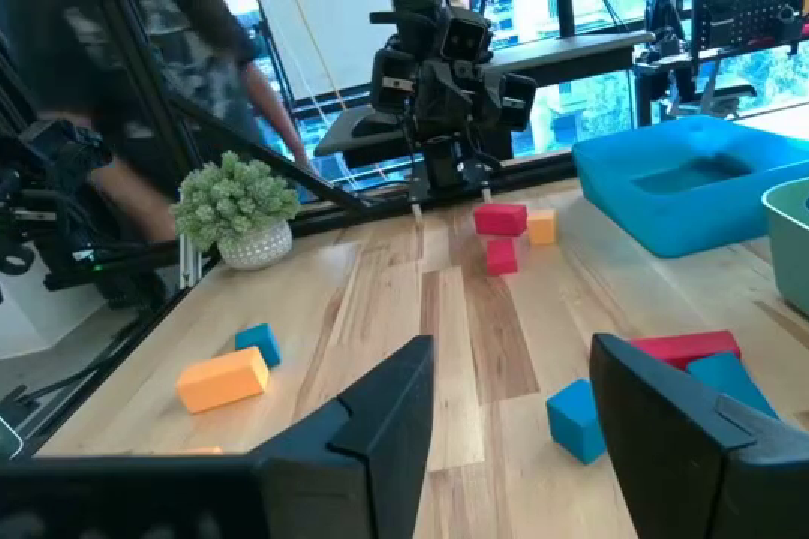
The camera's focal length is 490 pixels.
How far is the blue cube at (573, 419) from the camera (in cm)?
27.1
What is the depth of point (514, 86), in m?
0.576
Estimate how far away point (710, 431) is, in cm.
6.3
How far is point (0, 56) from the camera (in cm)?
79.6
